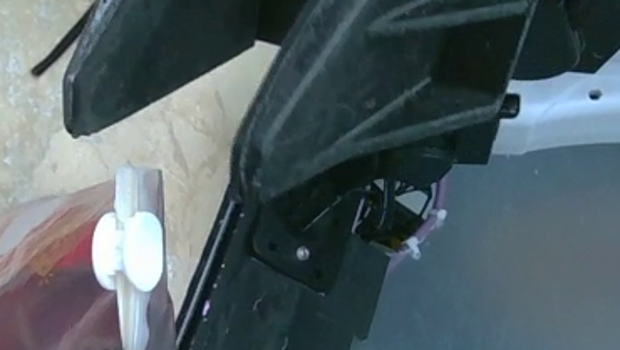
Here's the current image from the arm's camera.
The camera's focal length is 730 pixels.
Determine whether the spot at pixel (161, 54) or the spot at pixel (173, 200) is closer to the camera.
the spot at pixel (161, 54)
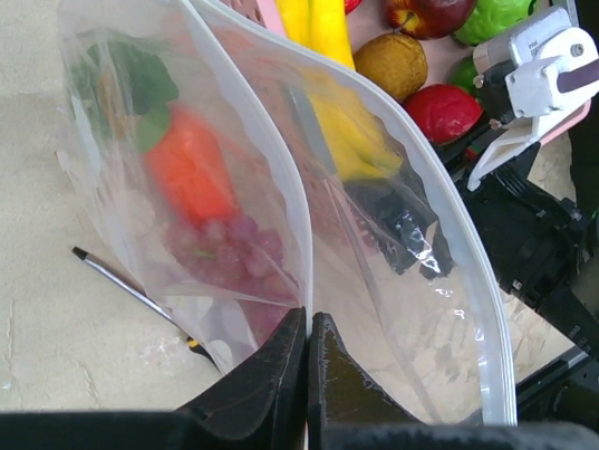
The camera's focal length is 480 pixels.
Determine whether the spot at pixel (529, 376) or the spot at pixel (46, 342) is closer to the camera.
the spot at pixel (46, 342)
